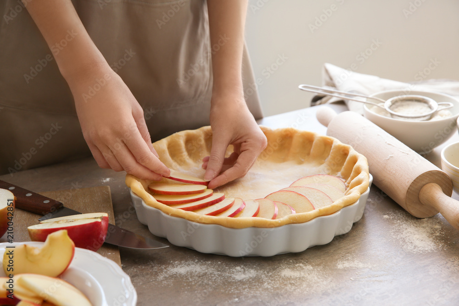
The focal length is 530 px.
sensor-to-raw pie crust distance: 26.1 inches.
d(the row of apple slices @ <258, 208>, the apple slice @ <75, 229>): 7.2 inches.
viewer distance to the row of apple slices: 21.7 inches.
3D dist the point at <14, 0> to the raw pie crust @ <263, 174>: 14.0 inches.
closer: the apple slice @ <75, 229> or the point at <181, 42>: The apple slice @ <75, 229>.
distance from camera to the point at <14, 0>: 23.9 inches.
